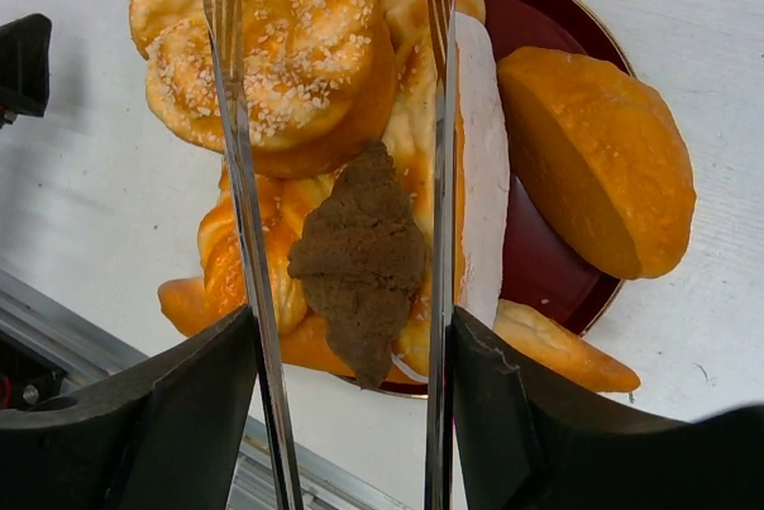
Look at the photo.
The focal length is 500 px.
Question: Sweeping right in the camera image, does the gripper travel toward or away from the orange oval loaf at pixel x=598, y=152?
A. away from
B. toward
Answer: B. toward

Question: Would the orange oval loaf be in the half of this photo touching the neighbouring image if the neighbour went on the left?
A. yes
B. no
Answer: B. no

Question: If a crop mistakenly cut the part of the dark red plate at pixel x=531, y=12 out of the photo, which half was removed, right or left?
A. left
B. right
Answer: B. right

